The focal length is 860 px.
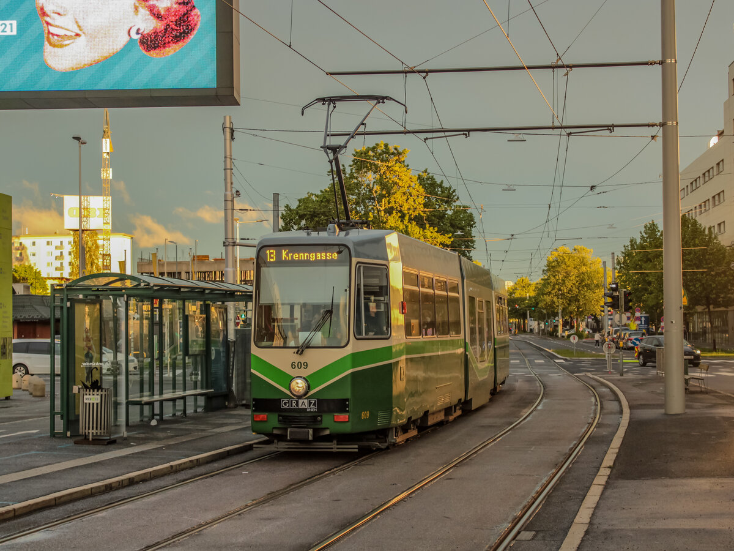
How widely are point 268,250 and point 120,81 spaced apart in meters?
7.07

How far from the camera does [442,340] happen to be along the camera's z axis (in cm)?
1567

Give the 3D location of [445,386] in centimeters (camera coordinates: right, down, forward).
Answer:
(147, 206, 1598)

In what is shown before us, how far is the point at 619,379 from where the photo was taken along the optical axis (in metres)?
32.2

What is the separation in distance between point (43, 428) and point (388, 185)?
26.8 m

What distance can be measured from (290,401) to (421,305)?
3.30 meters

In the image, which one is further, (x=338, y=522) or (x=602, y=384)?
(x=602, y=384)

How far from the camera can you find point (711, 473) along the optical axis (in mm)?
10477

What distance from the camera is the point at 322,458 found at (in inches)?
507

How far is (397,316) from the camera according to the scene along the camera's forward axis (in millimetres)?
13031

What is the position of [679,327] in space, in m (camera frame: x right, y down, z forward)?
(6.27, 1.04, 17.16)

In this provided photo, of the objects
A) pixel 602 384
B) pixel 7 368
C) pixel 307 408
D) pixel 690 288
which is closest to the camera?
pixel 307 408

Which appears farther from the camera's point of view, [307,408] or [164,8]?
[164,8]

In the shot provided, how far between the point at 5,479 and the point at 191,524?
148 inches

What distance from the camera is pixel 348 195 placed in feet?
149

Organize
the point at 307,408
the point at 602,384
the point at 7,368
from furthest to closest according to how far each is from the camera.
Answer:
the point at 602,384, the point at 7,368, the point at 307,408

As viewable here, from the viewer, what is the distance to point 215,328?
19.2 metres

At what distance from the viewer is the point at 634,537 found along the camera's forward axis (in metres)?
7.33

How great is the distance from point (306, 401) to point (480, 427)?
5.88m

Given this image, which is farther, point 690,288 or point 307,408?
point 690,288

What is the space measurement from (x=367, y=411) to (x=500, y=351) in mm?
11591

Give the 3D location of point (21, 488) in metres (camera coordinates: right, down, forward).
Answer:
(-4.05, 2.50, 10.02)

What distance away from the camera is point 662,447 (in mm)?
12758
